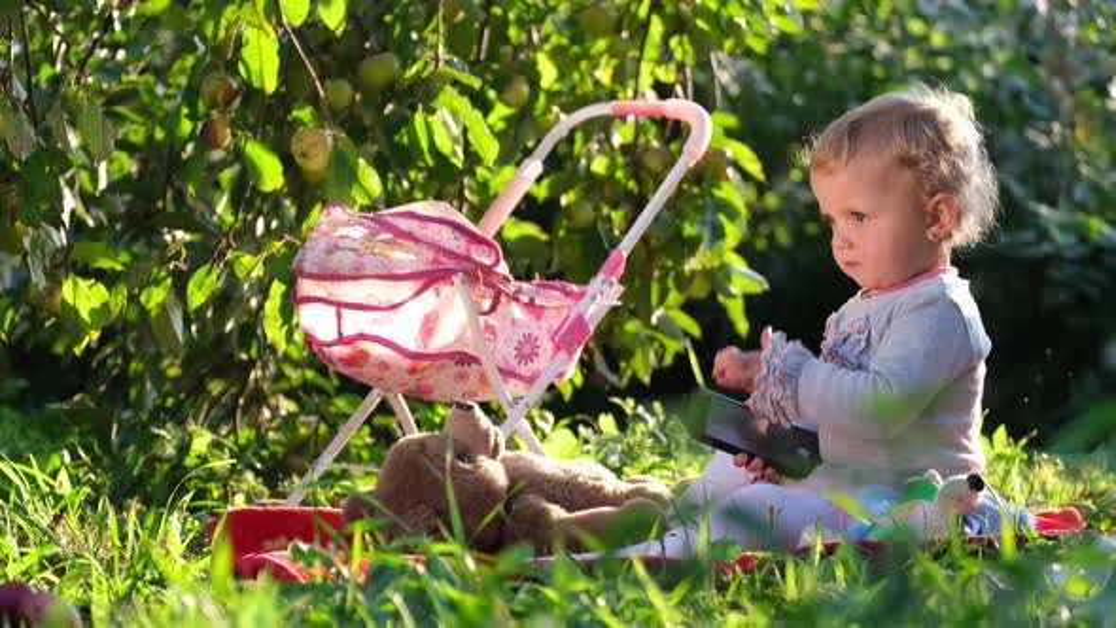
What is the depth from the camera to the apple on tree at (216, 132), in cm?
632.8
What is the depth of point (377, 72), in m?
6.64
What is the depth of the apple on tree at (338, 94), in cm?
665.6
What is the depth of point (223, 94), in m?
6.34
